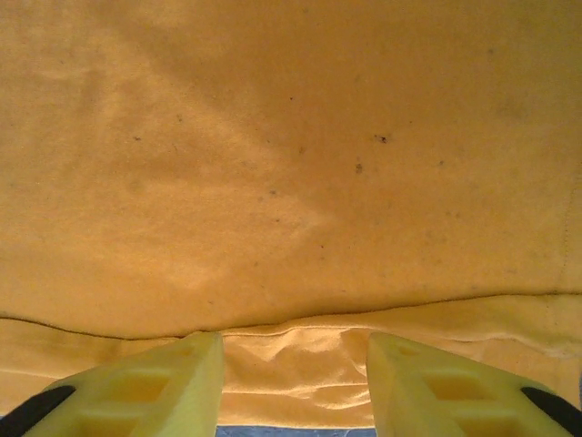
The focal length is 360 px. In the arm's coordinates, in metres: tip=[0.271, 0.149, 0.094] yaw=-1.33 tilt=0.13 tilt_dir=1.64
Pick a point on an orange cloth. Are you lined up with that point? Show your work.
Orange cloth: pixel (219, 164)
Spot straight below the gripper: (318, 220)
Gap right in the picture ≈ -0.044 m
Gap up in the picture ≈ 0.026 m
Picture right, in the arm's axes = (cos(yaw), sin(yaw)) = (cos(-1.33), sin(-1.33)) = (0.238, -0.971)
Picture up, in the arm's axes = (-sin(yaw), cos(yaw)) = (0.971, 0.238)
Move = gap right × picture right + gap up × picture up = -0.044 × (0.238, -0.971) + 0.026 × (0.971, 0.238) = (0.015, 0.049) m
Target = tip + move = (0.271, 0.149) + (0.015, 0.049) = (0.286, 0.198) m
Length of the move = √(0.015² + 0.049²) = 0.051 m
Lined up (within 0.02 m)? 0.051 ≥ 0.02, so no
